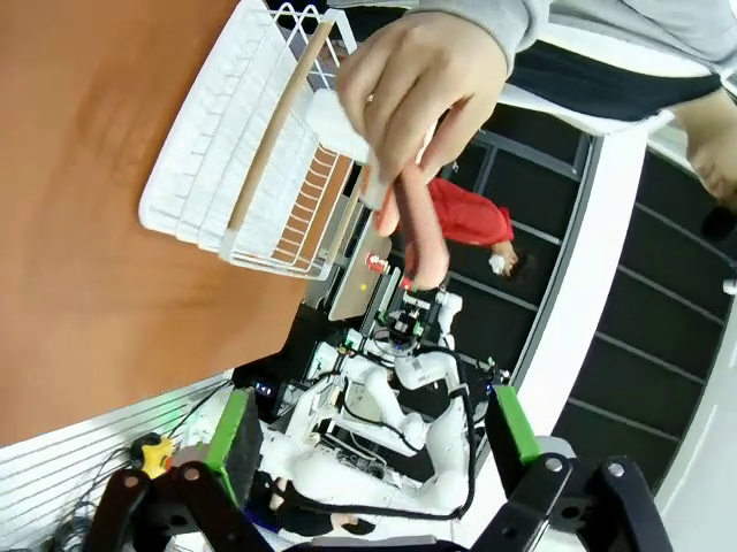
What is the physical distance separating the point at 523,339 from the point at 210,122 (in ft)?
15.620

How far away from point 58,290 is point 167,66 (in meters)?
0.250

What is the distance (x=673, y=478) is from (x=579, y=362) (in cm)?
220.8

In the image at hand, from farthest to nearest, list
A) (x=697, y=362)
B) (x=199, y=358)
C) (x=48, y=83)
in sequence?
(x=697, y=362), (x=199, y=358), (x=48, y=83)

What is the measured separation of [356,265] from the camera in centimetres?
219.1

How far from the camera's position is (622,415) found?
428.9 centimetres

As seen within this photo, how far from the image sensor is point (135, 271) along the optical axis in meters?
0.442

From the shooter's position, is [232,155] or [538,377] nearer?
[232,155]

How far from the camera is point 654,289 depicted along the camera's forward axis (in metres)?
4.168

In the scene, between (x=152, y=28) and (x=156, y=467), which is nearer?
(x=152, y=28)

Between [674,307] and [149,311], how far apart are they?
17.698 ft

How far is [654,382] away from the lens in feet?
13.729

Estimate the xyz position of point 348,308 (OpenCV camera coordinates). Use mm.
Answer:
(-113, 152, 2385)

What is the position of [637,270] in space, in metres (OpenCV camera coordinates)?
(3.173, -0.135, 4.216)

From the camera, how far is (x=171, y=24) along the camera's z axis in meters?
0.325

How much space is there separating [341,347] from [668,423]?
15.011 ft

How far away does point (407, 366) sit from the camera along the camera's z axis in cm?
119.1

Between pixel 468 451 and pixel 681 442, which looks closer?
pixel 468 451

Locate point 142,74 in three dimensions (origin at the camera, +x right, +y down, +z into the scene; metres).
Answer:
(-0.218, -0.201, 0.326)

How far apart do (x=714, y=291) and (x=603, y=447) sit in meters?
2.443

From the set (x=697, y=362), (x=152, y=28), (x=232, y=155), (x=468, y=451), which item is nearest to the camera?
(x=152, y=28)

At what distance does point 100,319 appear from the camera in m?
0.405

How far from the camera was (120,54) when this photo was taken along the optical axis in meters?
0.287
